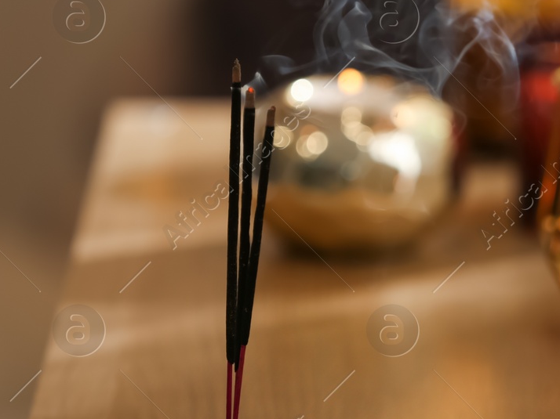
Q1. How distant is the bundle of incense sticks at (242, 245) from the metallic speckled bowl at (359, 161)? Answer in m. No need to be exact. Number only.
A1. 0.27

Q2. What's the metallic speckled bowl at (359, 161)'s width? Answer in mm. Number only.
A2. 99

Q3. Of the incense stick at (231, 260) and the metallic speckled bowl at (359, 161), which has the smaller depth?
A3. incense stick

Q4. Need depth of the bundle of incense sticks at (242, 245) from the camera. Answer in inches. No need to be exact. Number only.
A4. 33

